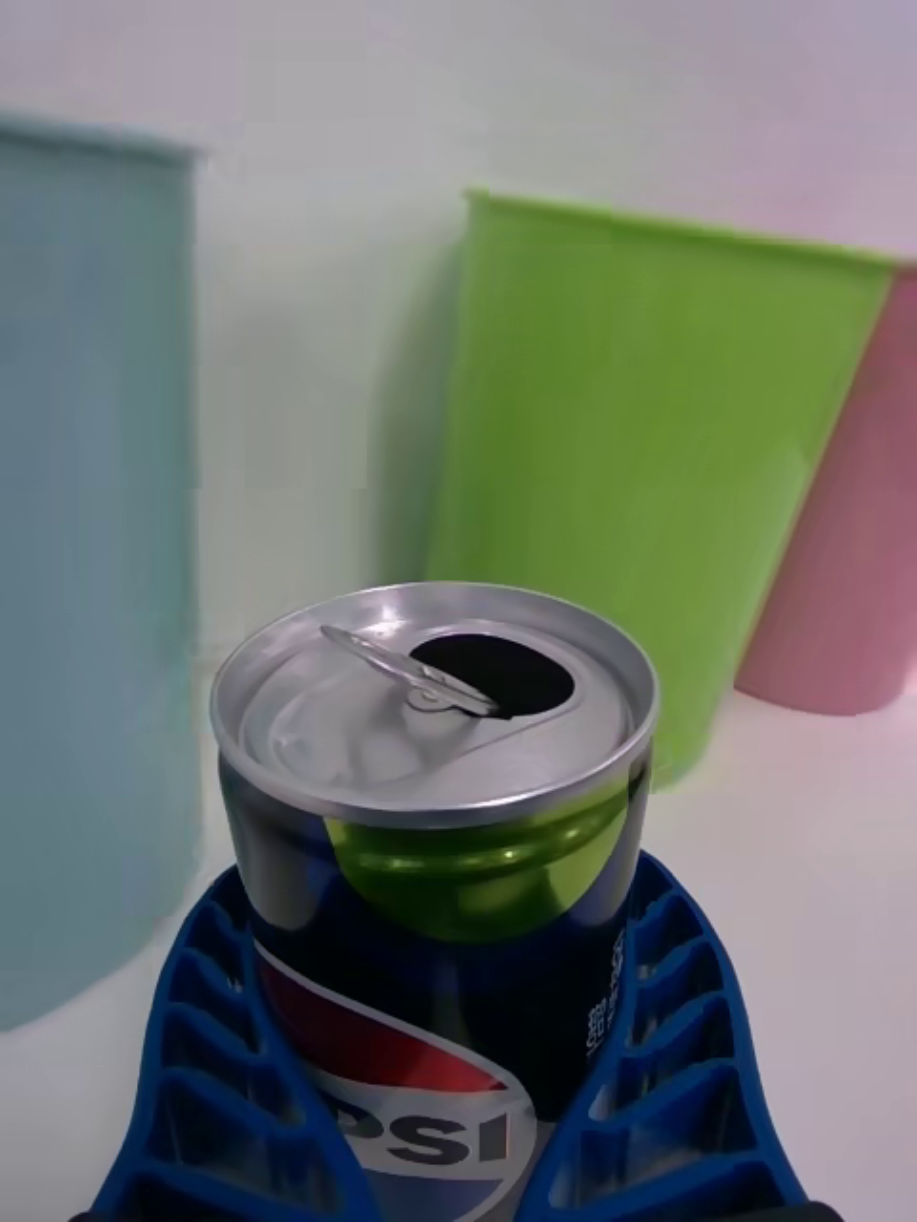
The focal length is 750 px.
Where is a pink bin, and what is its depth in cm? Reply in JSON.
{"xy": [841, 613], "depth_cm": 39.0}
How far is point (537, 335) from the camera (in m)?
0.256
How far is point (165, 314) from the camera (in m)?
0.166
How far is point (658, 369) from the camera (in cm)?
24.4
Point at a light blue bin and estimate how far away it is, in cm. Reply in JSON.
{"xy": [100, 816], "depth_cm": 20.4}
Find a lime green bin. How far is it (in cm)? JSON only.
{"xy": [654, 430], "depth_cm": 25.4}
